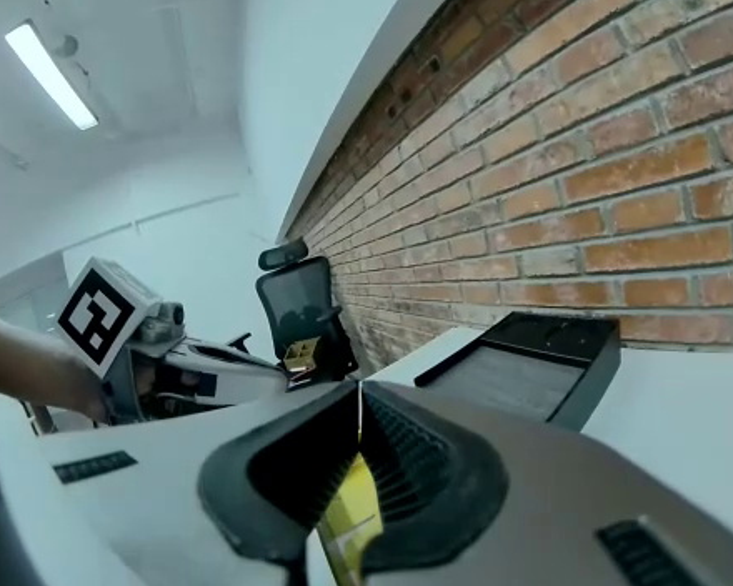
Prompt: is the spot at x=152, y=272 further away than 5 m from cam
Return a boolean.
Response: False

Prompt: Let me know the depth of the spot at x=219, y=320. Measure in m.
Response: 2.47 m

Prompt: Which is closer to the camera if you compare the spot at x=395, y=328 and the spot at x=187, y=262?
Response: The spot at x=395, y=328

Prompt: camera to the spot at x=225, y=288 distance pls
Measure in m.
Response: 2.48 m

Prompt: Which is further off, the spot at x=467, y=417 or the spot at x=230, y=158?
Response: The spot at x=230, y=158

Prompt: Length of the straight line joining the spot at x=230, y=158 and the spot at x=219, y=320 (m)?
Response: 1.82 m

